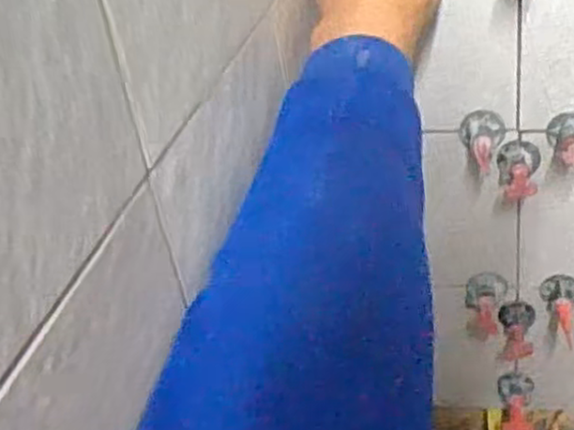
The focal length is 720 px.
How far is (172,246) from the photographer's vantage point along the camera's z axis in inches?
9.61

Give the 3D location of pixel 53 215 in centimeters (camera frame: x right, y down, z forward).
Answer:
(-5.3, -0.1, 17.8)

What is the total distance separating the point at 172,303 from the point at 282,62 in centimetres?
16.6

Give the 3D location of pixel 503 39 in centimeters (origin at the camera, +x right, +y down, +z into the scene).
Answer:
(14.7, -11.9, 46.6)

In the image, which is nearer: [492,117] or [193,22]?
[193,22]

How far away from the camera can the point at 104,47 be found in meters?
0.199

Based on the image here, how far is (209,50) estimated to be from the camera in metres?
0.270

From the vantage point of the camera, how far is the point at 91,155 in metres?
0.193

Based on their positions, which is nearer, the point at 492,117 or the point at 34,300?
the point at 34,300

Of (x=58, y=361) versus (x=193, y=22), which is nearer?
(x=58, y=361)

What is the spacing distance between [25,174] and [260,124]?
169mm

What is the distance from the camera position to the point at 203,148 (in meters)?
0.267

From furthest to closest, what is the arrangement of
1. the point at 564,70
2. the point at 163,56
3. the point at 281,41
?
the point at 564,70
the point at 281,41
the point at 163,56

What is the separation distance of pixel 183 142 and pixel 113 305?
0.221 ft

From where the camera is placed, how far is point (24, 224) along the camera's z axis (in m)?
0.167

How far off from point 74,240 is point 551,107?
0.391m

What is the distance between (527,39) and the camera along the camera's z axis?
0.463 metres

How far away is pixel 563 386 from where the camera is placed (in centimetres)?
65.7

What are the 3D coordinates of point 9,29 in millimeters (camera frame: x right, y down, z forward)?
(-58, -40, 160)

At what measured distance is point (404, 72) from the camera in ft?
1.077

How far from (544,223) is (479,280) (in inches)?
2.97

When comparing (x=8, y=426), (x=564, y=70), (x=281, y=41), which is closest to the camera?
(x=8, y=426)

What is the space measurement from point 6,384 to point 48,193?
4.2 centimetres
